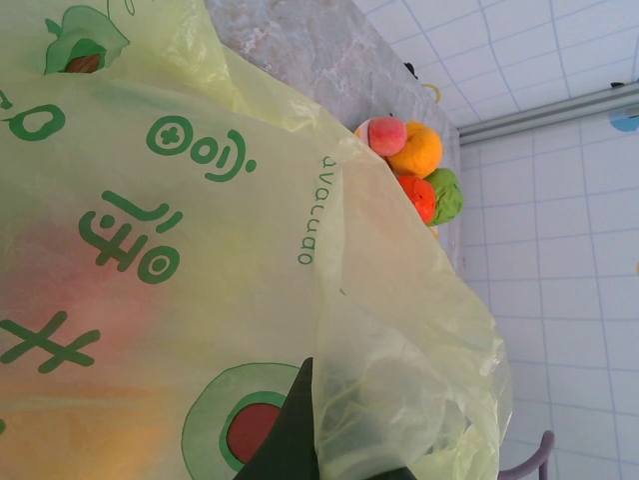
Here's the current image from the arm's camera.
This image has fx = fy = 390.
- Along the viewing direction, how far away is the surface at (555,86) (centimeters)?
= 65.4
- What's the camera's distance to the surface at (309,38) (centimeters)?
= 37.8
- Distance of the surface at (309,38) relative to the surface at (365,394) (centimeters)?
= 37.7
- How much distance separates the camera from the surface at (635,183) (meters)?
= 0.631
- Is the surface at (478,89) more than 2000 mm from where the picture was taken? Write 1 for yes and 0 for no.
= 0
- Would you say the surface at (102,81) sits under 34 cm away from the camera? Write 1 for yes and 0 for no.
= 1
